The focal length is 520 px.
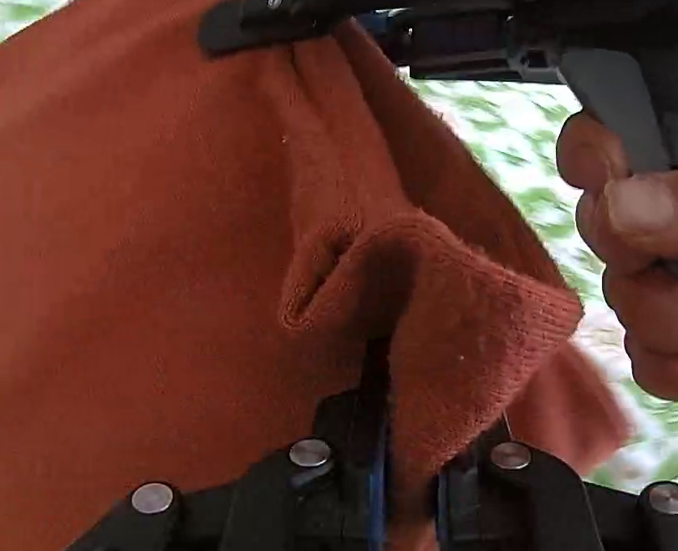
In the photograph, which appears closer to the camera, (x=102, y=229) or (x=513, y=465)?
(x=513, y=465)

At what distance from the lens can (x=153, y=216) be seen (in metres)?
0.140

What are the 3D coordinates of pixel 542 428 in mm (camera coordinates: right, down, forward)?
(81, 65, 194)

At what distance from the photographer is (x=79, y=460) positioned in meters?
0.118

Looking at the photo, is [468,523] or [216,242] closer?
[468,523]

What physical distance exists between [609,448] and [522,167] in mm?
217

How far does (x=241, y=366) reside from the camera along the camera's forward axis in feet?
0.422

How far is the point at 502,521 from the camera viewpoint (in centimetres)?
6.8

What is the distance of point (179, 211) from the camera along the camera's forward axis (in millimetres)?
142

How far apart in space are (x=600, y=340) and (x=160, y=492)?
249 millimetres

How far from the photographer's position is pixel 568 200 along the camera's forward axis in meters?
0.333

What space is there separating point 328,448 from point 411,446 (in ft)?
0.044

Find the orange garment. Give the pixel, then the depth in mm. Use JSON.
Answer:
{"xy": [153, 195], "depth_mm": 143}

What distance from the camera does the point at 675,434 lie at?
0.690ft

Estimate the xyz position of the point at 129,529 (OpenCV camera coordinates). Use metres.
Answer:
(-0.031, 0.037, 0.064)

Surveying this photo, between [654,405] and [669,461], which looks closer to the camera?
[669,461]

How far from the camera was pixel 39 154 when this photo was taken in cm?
15.0

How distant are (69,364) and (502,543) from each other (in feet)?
0.378
